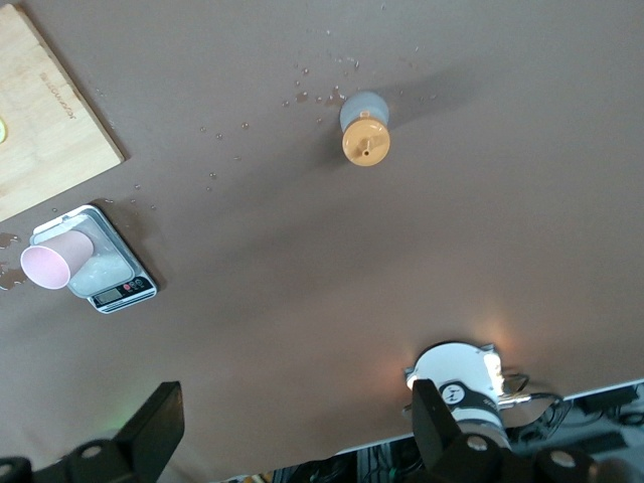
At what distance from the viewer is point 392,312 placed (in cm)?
74.3

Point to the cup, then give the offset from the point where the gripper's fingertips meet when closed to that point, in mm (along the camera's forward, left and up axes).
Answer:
(50,264), offset (426, 407, 28)

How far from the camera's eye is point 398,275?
70.2 centimetres

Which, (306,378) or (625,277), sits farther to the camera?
(306,378)

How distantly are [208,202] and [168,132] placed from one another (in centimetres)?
12.7

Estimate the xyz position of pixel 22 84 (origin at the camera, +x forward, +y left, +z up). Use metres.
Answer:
(0.572, 0.447, 0.236)

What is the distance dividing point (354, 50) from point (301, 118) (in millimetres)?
119

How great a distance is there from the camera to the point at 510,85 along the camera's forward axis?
0.539m

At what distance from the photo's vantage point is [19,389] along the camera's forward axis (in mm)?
942

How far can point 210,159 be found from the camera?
2.048 ft

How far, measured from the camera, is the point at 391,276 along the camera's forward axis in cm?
70.5

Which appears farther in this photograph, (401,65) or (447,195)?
(447,195)

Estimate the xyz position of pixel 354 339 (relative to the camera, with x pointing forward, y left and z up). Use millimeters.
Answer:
(783, -61, -194)

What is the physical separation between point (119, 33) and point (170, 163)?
192 mm

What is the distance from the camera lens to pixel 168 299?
30.31 inches

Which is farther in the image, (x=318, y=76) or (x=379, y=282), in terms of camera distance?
(x=379, y=282)

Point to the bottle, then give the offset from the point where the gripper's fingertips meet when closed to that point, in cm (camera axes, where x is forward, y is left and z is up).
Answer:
(364, 132), offset (26.6, -5.5, 18.2)

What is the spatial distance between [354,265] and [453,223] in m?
0.183

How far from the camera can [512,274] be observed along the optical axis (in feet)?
2.243
